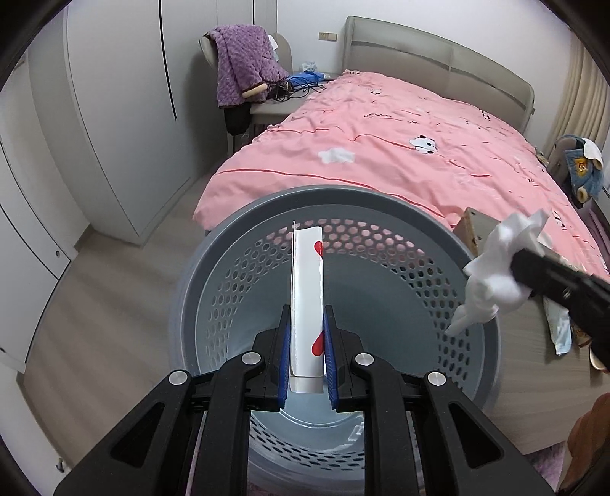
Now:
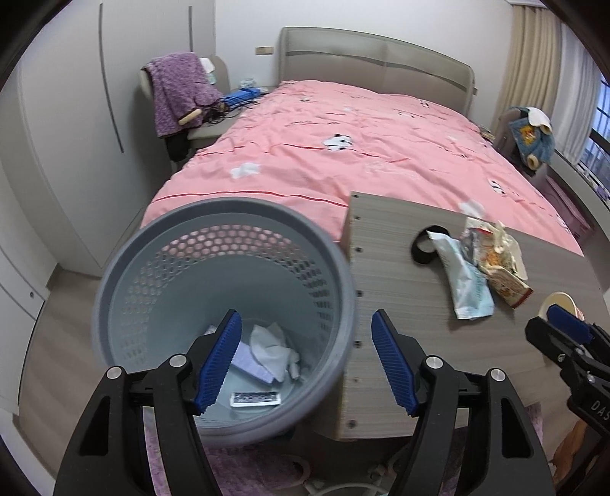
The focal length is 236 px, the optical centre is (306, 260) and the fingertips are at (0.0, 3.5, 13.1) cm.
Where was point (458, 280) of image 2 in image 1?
[559, 318]
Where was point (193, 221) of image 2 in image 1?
[303, 210]
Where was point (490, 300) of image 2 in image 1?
[570, 338]
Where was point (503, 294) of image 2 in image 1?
[577, 333]
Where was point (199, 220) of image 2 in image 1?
[309, 210]
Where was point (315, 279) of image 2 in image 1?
[437, 288]
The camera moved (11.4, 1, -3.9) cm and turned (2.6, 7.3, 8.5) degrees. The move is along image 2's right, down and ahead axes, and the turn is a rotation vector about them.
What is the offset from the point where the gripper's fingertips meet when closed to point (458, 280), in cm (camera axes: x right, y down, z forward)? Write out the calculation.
Same point in image 1: (559, 318)
Lens distortion: too large to triangulate
Depth ≈ 20.8 cm
Right of the camera ≈ 15.9 cm
Down from the camera ≈ 2.0 cm
Offset = (right, down, depth) − fingertips = (15.9, 2.0, 20.8) − (0.0, 3.5, 13.1) = (15.9, -1.5, 7.7) cm
Between the fingers? no
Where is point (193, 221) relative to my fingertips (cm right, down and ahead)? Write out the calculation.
Same point in image 1: (303, 210)
Lens distortion: too large to triangulate
Depth ≈ 27.3 cm
Right of the camera ≈ -14.4 cm
Down from the camera ≈ -5.0 cm
Offset = (right, down, depth) − fingertips = (-14.4, -5.0, 27.3) − (0.0, 3.5, 13.1) = (-14.4, -8.5, 14.2) cm
Between the fingers? no
